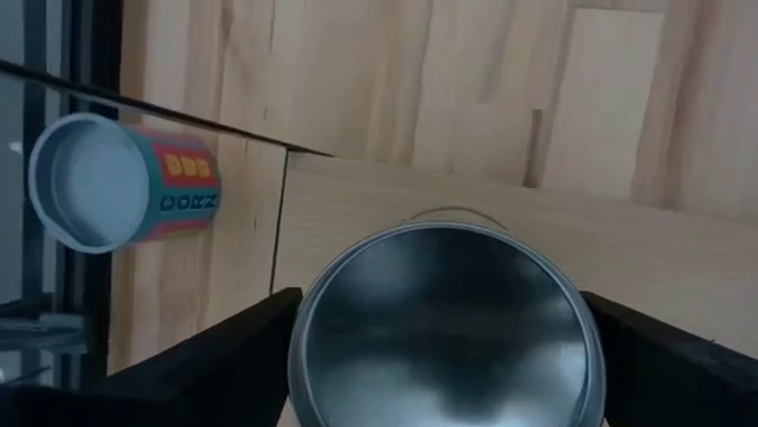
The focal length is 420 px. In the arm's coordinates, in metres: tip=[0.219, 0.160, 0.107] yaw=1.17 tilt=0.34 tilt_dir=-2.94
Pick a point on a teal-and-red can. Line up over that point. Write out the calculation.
Teal-and-red can: at (106, 183)
Going straight down, the gripper lands at: (447, 312)
Offset right in the image ~ -0.168 m
Offset up in the image ~ 0.041 m
Image right, in the arm's axes = (cos(yaw), sin(yaw)) = (cos(1.17), sin(1.17)) = (0.390, 0.921)
Image up, in the arm's axes = (-sin(yaw), cos(yaw)) = (-0.921, 0.390)
Move = offset right * image right + offset up * image up = -0.168 * (0.390, 0.921) + 0.041 * (-0.921, 0.390) = (-0.103, -0.139) m
New position = tip + move = (0.219, 0.160) + (-0.103, -0.139) = (0.116, 0.021) m
Distance to move = sqrt((-0.103)**2 + (-0.139)**2) = 0.173 m
Lined up to begin with (within 0.02 m)? 0.173 >= 0.02, so no
